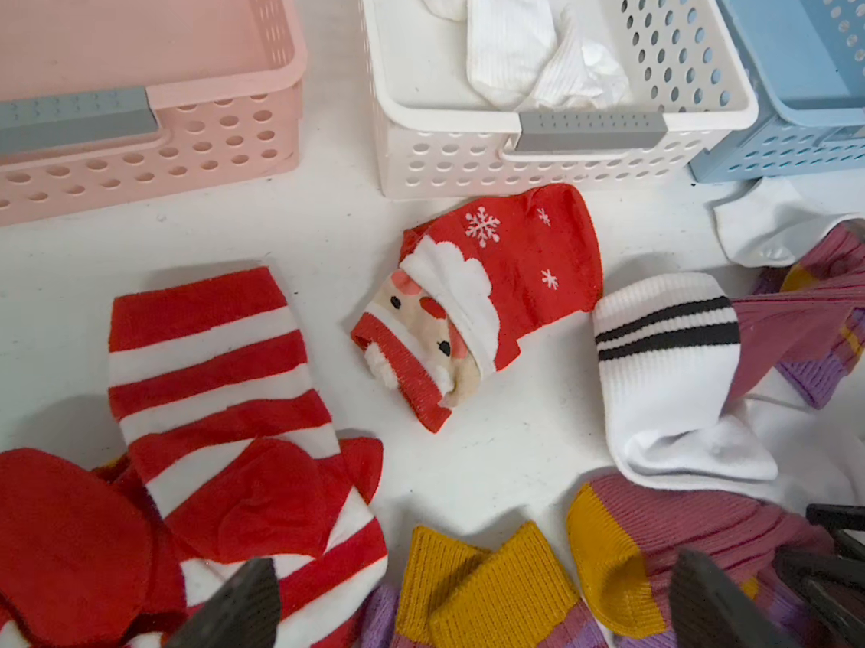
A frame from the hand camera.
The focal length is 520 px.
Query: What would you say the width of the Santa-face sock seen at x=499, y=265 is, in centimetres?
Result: 7.5
